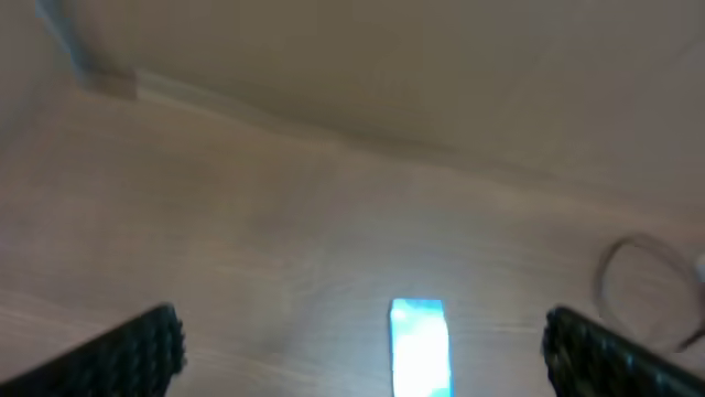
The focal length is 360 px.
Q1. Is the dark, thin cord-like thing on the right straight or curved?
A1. Curved into a loop

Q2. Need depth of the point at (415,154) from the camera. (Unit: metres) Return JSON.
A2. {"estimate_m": 0.651}

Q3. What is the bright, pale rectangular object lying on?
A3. A flat brown surface

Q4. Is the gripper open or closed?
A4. The gripper is open.

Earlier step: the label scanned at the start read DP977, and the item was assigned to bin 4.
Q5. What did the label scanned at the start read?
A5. The label read DP977.

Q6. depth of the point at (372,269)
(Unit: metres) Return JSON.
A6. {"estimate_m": 0.534}

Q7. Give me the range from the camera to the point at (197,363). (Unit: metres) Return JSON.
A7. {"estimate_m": 0.443}

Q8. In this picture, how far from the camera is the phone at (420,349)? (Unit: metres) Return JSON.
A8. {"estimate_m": 0.475}

